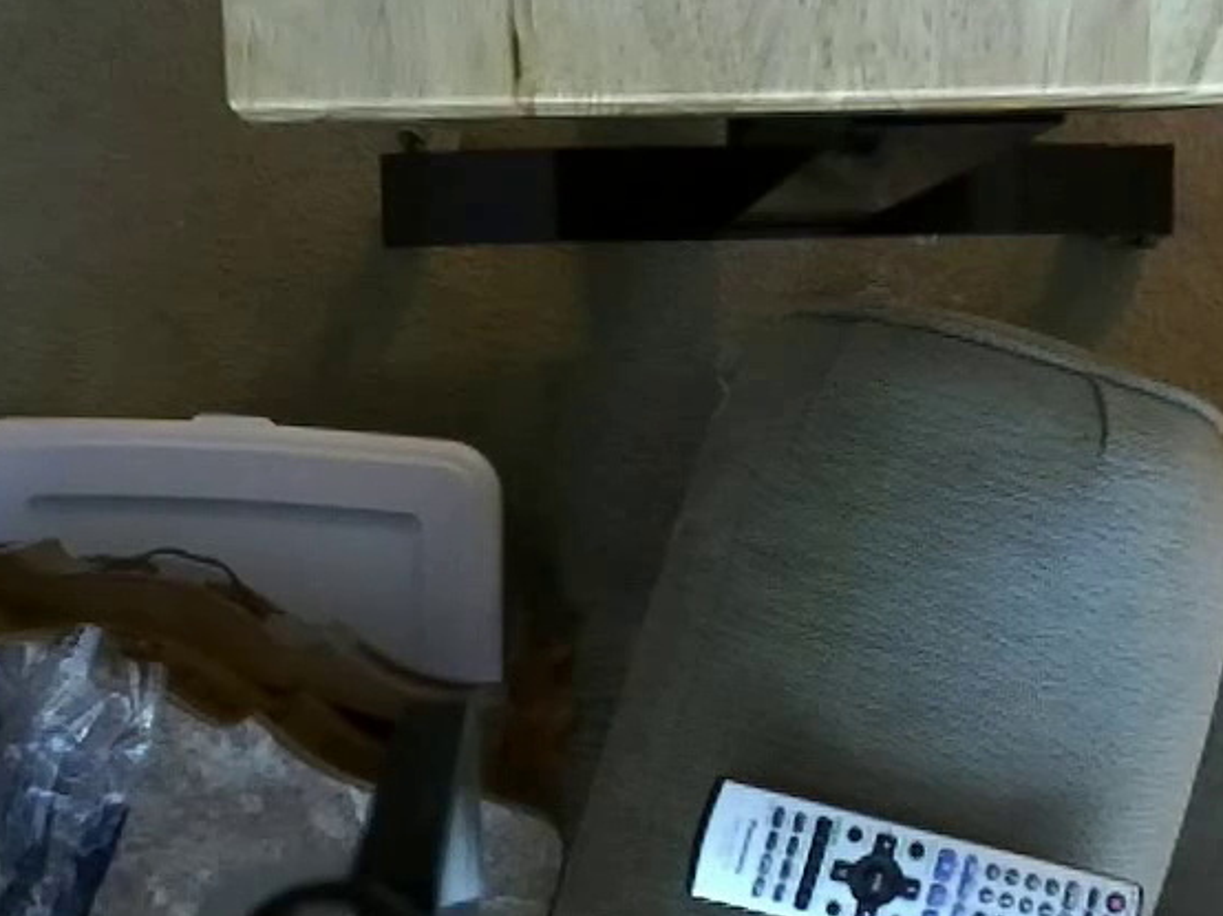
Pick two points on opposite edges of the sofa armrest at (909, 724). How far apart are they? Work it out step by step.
Real size ≈ 25.9 cm
Edges: (639, 638), (1179, 811)
Size in the image = √((1179 - 639)² + (811 - 638)²) = 567 px
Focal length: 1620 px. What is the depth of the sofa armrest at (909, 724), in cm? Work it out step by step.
Distance = focal length · real size / size in the image = 1620 · 25.9 / 567 = 74.0 cm
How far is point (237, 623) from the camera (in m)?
1.00
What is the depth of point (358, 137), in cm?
140.0
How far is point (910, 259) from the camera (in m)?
1.42
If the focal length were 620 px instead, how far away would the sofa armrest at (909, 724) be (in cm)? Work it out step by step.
Distance = focal length · real size / size in the image = 620 · 25.9 / 567 = 28.3 cm
